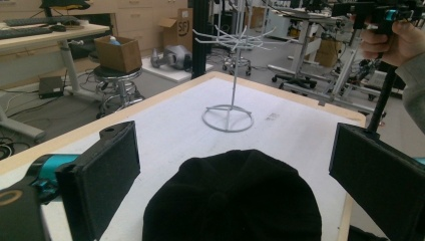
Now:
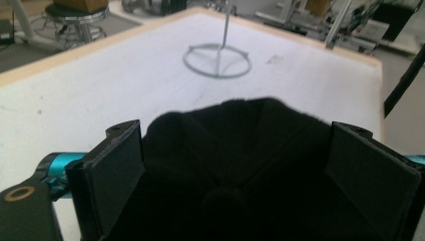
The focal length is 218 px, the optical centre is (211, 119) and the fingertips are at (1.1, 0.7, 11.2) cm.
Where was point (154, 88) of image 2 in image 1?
[181, 140]
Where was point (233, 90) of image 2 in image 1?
[237, 142]
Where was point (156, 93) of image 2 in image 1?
[182, 144]
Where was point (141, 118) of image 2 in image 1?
[172, 161]
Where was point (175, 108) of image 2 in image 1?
[196, 155]
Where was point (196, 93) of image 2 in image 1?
[211, 144]
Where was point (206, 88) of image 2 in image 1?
[218, 140]
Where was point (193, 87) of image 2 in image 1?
[209, 139]
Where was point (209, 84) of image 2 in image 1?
[221, 137]
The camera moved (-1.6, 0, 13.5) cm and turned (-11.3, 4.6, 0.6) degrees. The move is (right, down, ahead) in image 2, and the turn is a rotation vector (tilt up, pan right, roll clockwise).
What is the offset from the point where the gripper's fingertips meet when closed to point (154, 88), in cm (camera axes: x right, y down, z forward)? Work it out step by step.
Same point in image 1: (181, 140)
Lens distortion: small
With the camera's turn undone = (181, 140) rotated by (11.3, -4.6, -0.6) degrees = (163, 97)
Parallax in x = 163 − 154 = 9 px, too small to triangulate
Depth ≈ 34.8 cm
Right of the camera = (x − centre x) × depth / focal length = (154 − 211) × 34.8 / 218 = -9.1 cm
Down from the camera = (y − centre y) × depth / focal length = (88 − 119) × 34.8 / 218 = -4.9 cm
From the fingertips = (right, down, depth) − fingertips = (-9.1, -4.9, 34.8) − (1.1, 0.7, 11.2) = (-10.2, -5.6, 23.6) cm
Between the fingers? no
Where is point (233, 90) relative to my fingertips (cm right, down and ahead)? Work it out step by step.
Same point in image 1: (237, 142)
Lens distortion: small, but the parallax is too slight for a reliable depth
Depth ≈ 36.4 cm
Right of the camera = (x − centre x) × depth / focal length = (233 − 211) × 36.4 / 218 = 3.7 cm
Down from the camera = (y − centre y) × depth / focal length = (90 − 119) × 36.4 / 218 = -4.8 cm
From the fingertips = (right, down, depth) − fingertips = (3.7, -4.8, 36.4) − (1.1, 0.7, 11.2) = (2.6, -5.5, 25.2) cm
Between the fingers? no
